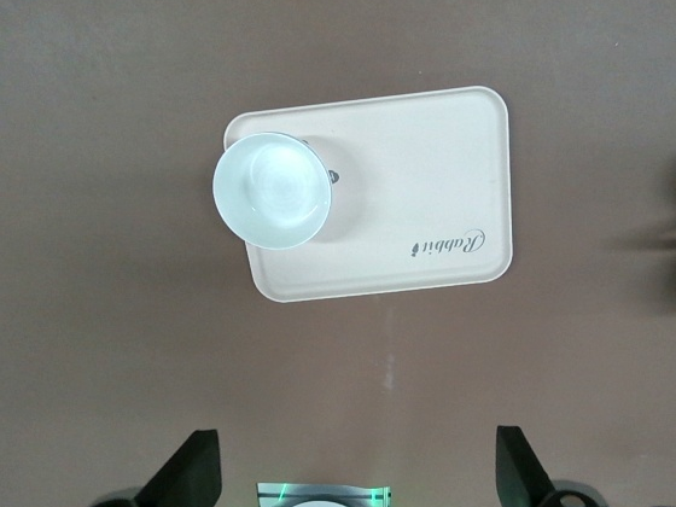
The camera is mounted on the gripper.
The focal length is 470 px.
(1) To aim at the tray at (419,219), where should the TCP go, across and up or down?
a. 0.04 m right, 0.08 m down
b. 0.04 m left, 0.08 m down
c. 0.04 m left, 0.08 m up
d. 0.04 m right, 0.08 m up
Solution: d
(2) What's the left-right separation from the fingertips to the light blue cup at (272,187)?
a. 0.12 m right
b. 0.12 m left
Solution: b
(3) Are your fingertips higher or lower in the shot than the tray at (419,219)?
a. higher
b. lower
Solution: b
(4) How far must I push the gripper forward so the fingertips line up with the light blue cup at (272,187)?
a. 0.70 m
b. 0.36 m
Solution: b
